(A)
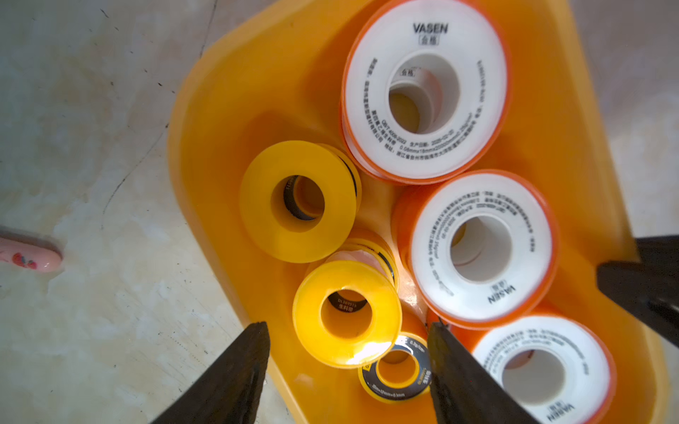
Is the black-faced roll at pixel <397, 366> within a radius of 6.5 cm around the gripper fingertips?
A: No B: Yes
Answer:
A
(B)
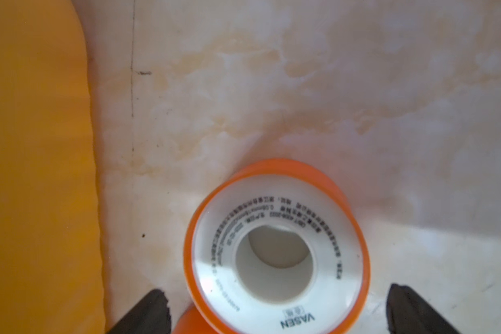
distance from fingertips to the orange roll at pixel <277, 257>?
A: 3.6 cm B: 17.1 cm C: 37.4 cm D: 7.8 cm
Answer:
A
